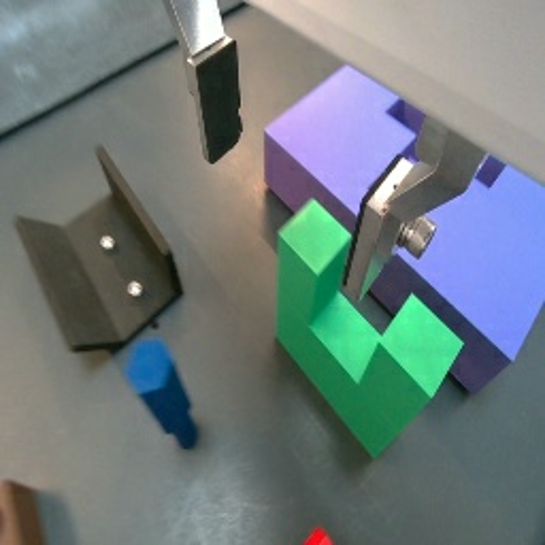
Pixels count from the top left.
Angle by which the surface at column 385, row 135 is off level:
1°
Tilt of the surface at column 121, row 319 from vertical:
88°
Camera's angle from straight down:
34°
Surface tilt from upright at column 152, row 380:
88°
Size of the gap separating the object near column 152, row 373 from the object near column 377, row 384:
7.4 cm
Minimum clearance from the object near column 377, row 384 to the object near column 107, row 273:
8.4 cm
